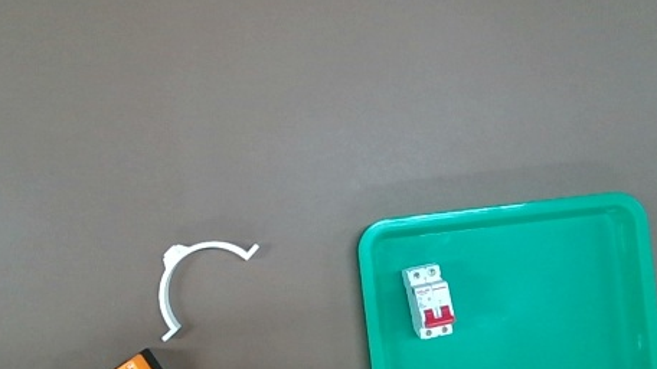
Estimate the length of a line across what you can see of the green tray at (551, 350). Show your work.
True size ≈ 33.2 cm
Opposite edges: (369, 338), (656, 304)
Apparent size = sqrt((656 - 369)^2 + (338 - 304)^2) = 289 px
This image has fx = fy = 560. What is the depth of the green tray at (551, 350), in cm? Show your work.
Distance = focal length * true size / apparent size = 560 * 33.2 / 289 = 64.3 cm
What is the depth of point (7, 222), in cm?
65.0
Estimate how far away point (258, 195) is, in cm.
65.3
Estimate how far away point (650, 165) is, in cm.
65.8
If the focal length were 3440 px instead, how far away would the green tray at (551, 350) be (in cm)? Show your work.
Distance = focal length * true size / apparent size = 3440 * 33.2 / 289 = 395.2 cm
